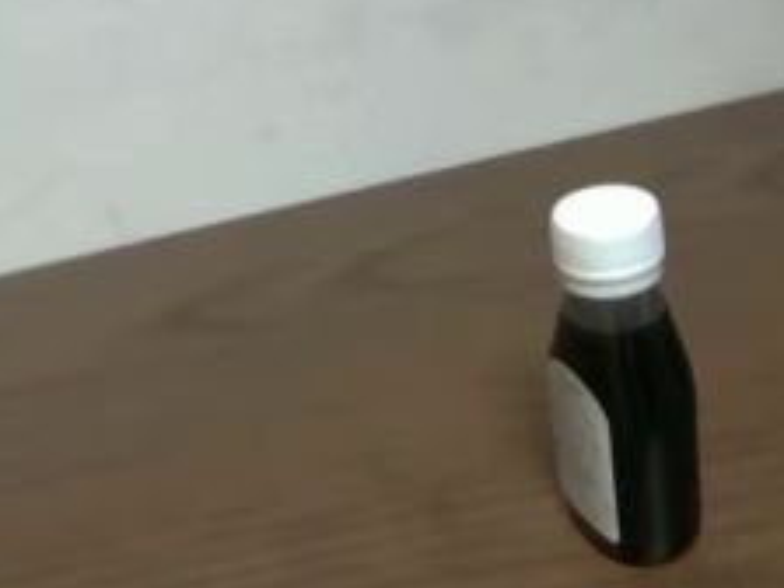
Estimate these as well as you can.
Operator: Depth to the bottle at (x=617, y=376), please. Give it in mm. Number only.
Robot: 313
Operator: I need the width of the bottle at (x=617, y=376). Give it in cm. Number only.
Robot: 4.0
